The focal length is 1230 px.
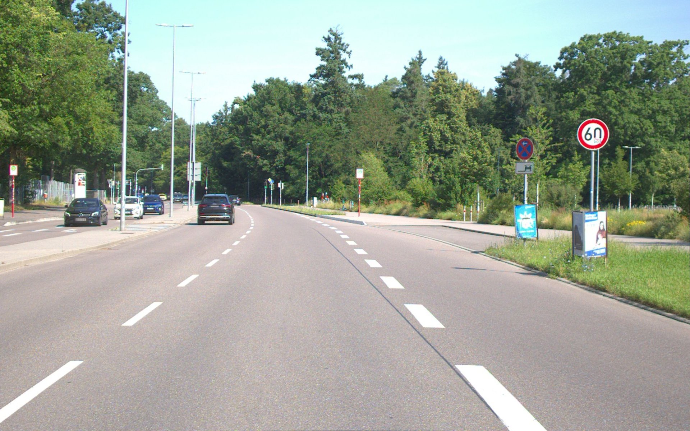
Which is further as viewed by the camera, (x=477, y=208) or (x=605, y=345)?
(x=477, y=208)

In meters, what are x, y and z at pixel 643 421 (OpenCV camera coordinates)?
(2.14, 1.49, 8.76)

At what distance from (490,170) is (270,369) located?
69.0 m

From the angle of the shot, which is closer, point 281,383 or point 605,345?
point 281,383

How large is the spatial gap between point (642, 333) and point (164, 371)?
6.28m

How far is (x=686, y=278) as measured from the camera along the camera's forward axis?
19883mm

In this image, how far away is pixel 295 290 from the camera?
19602mm

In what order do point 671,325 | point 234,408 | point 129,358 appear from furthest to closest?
point 671,325, point 129,358, point 234,408

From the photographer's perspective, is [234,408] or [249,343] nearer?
[234,408]

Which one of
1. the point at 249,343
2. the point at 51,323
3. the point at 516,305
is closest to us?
the point at 249,343

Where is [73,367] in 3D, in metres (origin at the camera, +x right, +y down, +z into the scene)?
(-2.35, 1.35, 10.75)

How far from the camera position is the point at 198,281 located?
21078 millimetres

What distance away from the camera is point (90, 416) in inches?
330

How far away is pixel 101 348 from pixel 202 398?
3.08m

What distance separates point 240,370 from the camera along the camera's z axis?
35.0 ft

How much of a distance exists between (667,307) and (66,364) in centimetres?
927

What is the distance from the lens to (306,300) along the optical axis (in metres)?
17.6

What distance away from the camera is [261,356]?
454 inches

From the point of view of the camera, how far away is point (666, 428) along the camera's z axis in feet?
27.4

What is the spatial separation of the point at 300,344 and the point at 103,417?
13.8ft

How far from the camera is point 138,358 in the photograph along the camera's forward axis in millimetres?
11413

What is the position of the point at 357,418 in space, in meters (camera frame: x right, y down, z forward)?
(0.10, 1.43, 8.53)

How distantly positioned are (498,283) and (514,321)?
6.25 m
